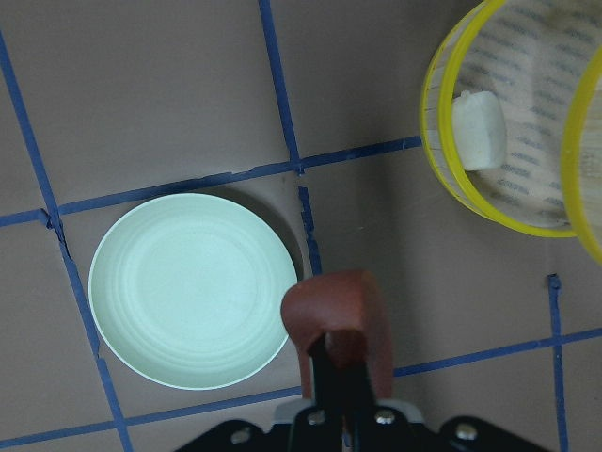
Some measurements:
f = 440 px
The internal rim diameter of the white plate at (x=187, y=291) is 7.4 in.
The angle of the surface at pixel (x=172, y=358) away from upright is 65°.
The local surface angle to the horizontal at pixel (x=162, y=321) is 3°.
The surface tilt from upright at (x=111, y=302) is 59°.
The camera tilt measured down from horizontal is 78°.
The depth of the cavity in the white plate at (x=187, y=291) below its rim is 0.8 in.
